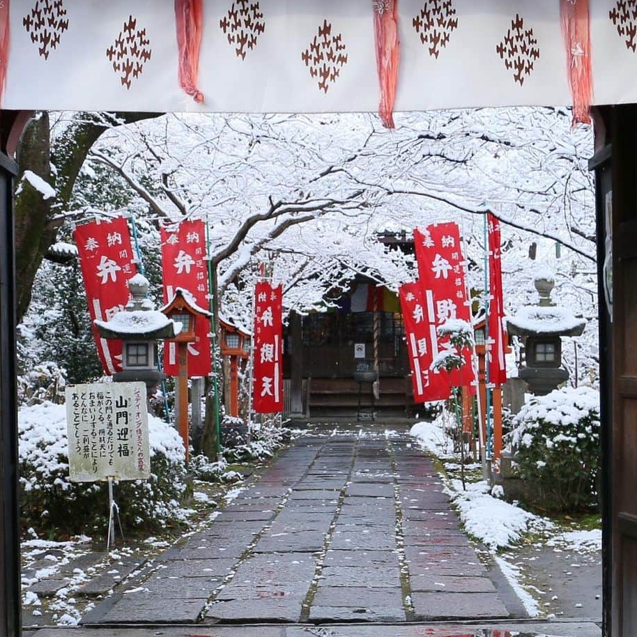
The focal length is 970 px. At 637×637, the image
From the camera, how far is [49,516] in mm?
10255

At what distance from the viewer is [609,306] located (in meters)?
5.97

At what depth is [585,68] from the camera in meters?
4.13

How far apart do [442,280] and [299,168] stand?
117 inches

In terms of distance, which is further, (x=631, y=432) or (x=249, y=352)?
(x=249, y=352)

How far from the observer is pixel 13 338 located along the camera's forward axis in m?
6.22

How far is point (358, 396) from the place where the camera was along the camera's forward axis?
31.5 metres

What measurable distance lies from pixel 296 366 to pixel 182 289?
15595 mm

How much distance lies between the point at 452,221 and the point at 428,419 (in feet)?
42.2

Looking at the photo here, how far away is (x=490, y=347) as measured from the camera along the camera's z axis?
1363cm

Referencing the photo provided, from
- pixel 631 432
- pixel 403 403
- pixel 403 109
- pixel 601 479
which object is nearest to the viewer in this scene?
pixel 403 109

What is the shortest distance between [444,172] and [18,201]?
643 cm

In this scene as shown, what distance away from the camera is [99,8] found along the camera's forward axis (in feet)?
13.7

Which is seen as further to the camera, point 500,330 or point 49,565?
point 500,330

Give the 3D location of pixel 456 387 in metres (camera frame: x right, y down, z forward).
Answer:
(2.66, 1.32, 18.72)

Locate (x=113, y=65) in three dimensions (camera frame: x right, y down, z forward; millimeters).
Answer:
(-880, -1086, 4148)

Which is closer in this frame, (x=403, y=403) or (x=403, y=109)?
(x=403, y=109)

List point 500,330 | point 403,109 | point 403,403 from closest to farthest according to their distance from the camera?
point 403,109 < point 500,330 < point 403,403

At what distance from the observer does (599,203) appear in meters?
6.25

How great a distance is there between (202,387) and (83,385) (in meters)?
7.65

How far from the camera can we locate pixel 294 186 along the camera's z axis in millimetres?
15522

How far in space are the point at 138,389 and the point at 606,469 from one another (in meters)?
5.45

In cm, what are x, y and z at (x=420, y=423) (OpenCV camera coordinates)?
(276, 284, 2634)
